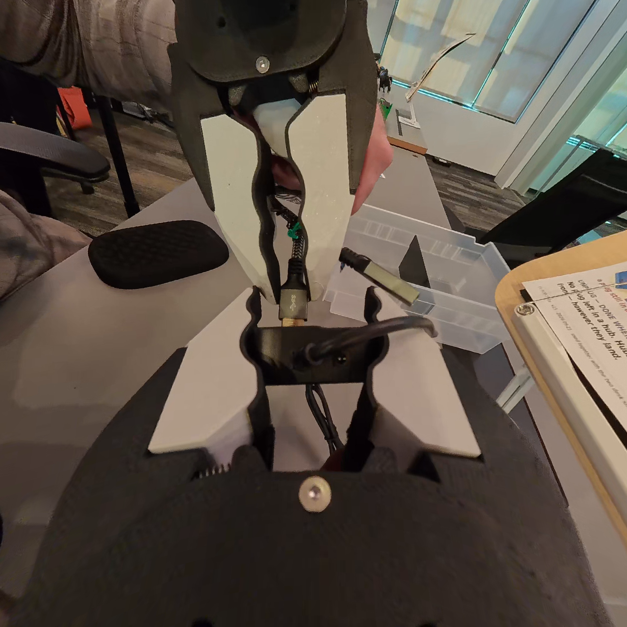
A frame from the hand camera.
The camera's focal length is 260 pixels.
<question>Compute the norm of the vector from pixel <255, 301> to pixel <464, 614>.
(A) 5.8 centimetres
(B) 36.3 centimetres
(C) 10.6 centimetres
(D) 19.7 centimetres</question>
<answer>C</answer>
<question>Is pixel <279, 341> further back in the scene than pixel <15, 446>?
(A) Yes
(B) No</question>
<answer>B</answer>
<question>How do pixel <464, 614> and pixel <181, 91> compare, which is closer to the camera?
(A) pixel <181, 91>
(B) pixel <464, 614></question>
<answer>B</answer>
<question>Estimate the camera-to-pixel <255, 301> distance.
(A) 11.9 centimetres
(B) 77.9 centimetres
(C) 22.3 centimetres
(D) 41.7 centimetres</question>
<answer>A</answer>
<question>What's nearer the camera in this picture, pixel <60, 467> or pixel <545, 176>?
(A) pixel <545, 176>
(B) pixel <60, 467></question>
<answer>B</answer>
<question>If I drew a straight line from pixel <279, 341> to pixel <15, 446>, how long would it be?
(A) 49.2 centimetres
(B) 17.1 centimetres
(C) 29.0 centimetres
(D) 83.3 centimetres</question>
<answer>C</answer>
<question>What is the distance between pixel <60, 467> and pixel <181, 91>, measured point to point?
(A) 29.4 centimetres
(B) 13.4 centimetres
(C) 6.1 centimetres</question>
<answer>A</answer>
